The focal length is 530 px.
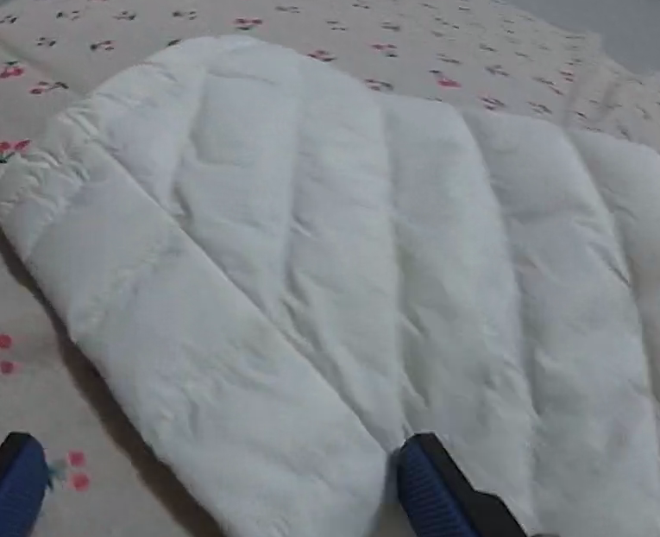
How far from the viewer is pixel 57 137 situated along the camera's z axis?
0.469 ft

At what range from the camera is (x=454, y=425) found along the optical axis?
12.0cm

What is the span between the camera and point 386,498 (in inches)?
4.12

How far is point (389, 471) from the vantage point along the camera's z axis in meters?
0.11

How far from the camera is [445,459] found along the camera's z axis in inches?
3.85

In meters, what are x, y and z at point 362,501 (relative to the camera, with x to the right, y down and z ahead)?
(0.008, 0.047, 0.103)

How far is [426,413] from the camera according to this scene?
0.12 metres

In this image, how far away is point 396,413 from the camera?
4.62 inches

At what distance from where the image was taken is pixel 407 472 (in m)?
0.10

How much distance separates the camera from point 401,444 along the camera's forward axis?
113 millimetres
